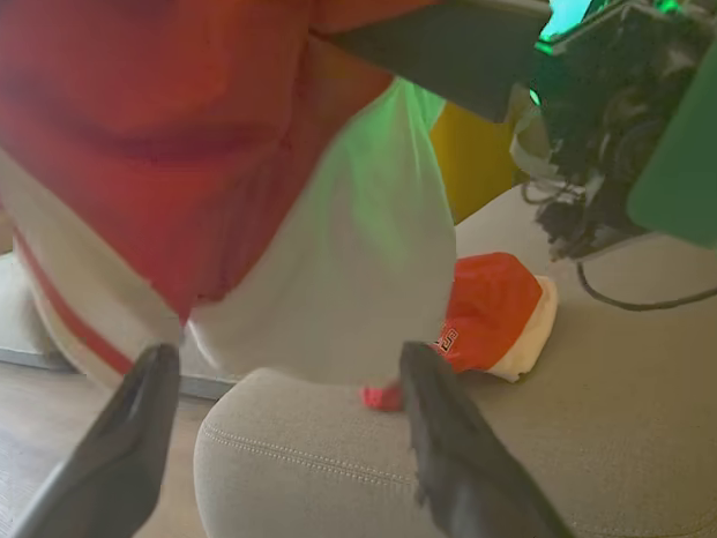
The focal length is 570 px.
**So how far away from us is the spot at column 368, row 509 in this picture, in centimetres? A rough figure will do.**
Roughly 49cm.

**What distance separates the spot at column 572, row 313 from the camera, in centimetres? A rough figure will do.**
I'd say 63cm.

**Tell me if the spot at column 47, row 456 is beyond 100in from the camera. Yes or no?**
No.

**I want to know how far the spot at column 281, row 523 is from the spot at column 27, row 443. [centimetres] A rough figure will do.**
roughly 116cm

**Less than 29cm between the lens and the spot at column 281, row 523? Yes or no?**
No.

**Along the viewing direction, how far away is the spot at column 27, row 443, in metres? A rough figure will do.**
I'd say 1.39m.

